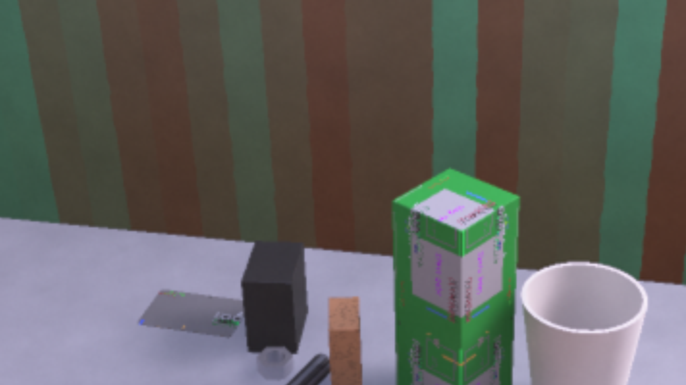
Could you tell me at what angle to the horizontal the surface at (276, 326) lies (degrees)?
About 90 deg.
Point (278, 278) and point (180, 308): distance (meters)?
About 0.133 meters.
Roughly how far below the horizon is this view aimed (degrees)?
About 30 deg.
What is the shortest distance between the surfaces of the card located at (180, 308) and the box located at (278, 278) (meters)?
About 0.012 meters.
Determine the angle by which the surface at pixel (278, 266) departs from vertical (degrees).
About 90 deg.
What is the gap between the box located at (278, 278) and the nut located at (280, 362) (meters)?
About 0.007 meters.
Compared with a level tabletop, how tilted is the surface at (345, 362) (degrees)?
About 90 deg.
